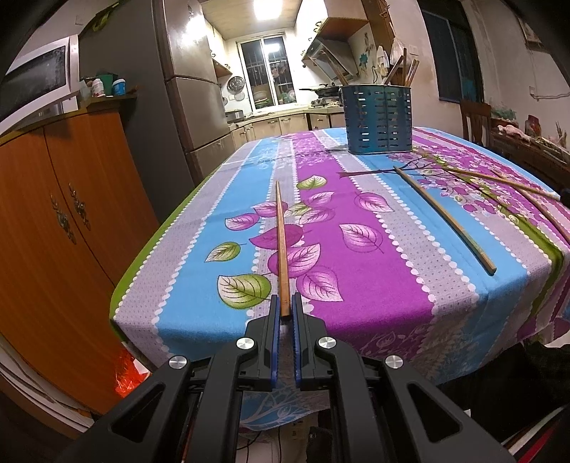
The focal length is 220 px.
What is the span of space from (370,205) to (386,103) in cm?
26.2

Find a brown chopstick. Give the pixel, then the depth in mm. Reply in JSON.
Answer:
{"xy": [281, 242], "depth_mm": 186}

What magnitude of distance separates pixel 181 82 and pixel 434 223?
99.4 cm

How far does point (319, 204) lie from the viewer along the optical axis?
0.244 m

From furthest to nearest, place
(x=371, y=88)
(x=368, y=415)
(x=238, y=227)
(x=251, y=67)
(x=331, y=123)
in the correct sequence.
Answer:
1. (x=251, y=67)
2. (x=331, y=123)
3. (x=371, y=88)
4. (x=238, y=227)
5. (x=368, y=415)

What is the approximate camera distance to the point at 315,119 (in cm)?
212.9

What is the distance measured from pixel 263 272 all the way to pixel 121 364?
2.294 ft

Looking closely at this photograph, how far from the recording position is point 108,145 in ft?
1.849

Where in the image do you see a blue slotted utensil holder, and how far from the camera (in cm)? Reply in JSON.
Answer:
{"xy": [377, 119], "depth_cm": 34.2}

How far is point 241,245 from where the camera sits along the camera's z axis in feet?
0.674

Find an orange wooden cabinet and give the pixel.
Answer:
[53, 232]

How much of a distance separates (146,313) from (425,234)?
0.819 ft

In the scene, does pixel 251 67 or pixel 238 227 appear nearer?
pixel 238 227

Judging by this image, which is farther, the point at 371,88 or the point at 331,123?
the point at 331,123

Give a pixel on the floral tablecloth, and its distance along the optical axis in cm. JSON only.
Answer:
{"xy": [373, 296], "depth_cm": 13.1}

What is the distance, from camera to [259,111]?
10.262 feet

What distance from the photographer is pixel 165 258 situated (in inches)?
8.38

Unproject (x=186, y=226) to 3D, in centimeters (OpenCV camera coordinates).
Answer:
(-12.8, -2.1, 26.6)

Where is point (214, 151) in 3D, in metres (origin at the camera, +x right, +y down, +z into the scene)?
(-0.347, -0.459, 0.994)

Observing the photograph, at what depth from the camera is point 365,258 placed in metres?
0.160

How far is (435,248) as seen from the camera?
150 millimetres

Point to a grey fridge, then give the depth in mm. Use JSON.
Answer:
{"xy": [192, 93], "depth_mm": 765}
